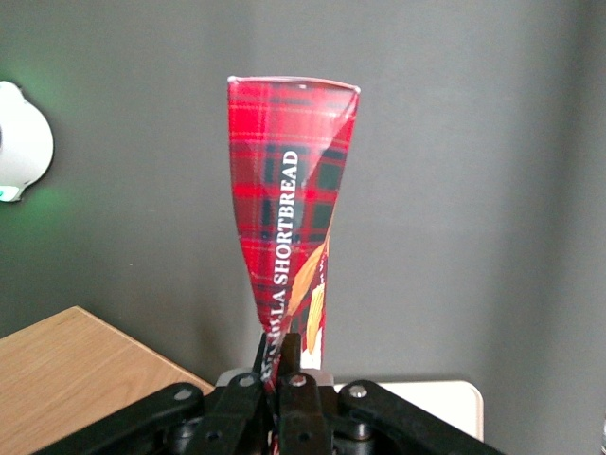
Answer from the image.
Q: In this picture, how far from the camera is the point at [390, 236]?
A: That's 0.586 m.
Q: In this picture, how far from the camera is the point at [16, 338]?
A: That's 0.477 m.
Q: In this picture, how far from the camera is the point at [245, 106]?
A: That's 0.108 m.
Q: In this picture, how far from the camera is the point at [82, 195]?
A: That's 0.597 m.
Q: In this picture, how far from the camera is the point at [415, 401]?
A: That's 0.603 m.
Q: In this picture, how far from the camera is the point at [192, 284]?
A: That's 0.603 m.
